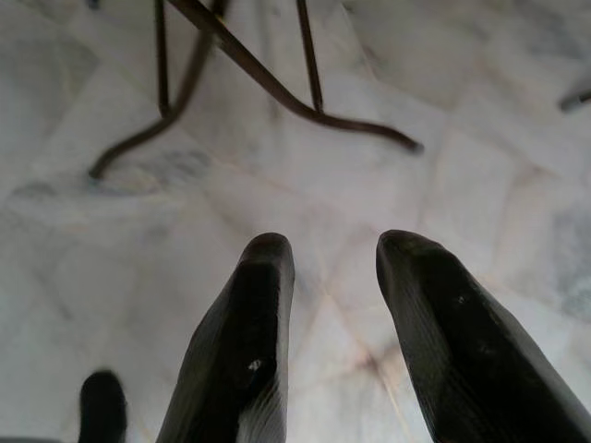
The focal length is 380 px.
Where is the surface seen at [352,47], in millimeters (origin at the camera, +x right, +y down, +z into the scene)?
(131, -373, 818)

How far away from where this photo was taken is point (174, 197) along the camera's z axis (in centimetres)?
72.6

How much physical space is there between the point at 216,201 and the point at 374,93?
1.330ft

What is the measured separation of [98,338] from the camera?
654mm

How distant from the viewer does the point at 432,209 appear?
722 millimetres

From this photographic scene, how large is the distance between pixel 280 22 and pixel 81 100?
47.0 centimetres

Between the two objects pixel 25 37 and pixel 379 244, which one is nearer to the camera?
pixel 379 244

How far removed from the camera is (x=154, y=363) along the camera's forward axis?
640mm

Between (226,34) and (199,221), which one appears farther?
(199,221)

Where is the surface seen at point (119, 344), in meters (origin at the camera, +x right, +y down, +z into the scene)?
(-0.305, 0.226, 0.650)

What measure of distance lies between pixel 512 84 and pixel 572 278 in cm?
42.1

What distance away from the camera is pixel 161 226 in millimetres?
709

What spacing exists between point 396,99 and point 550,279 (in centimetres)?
46.0

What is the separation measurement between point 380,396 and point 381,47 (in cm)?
70.6

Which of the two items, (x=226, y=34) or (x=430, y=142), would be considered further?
(x=430, y=142)

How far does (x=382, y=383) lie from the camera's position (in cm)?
62.1

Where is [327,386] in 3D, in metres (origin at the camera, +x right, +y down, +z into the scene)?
(0.058, 0.286, 0.622)

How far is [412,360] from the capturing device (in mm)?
81

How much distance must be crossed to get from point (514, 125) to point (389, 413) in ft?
2.07

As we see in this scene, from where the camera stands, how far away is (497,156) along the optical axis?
2.523ft

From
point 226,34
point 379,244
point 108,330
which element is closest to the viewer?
point 379,244

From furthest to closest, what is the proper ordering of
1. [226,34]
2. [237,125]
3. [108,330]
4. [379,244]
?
[237,125], [108,330], [226,34], [379,244]

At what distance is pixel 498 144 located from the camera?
0.78 meters
